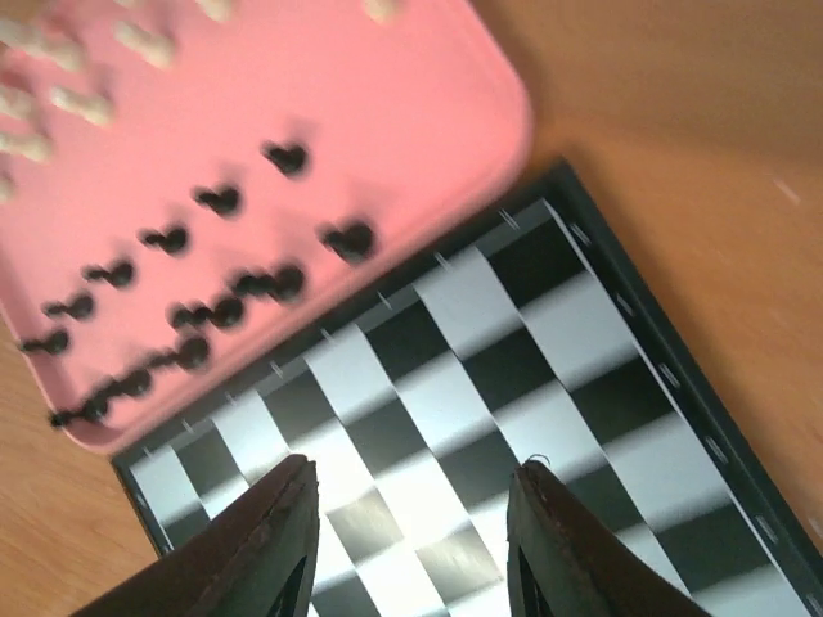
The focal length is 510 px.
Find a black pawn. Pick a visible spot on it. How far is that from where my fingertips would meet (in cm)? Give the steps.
Where the fingertips would meet: at (417, 486), depth ≈ 9.5 cm
Black pawn: at (289, 160), depth ≈ 23.7 cm
Forward = object depth - fingertip depth = 23.7 - 9.5 = 14.2 cm
Right of the fingertips ≈ -5.9 cm
Down from the fingertips ≈ -10.4 cm
Total distance = √(forward² + right² + down²) = √(14.2² + (-5.9)² + (-10.4)²) = 18.6 cm
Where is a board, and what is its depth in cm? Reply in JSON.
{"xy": [516, 343], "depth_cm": 20.5}
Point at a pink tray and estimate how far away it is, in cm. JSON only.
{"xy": [406, 108], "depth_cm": 22.4}
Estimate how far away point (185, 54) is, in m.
0.257
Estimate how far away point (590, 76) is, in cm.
20.4
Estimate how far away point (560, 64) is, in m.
0.207
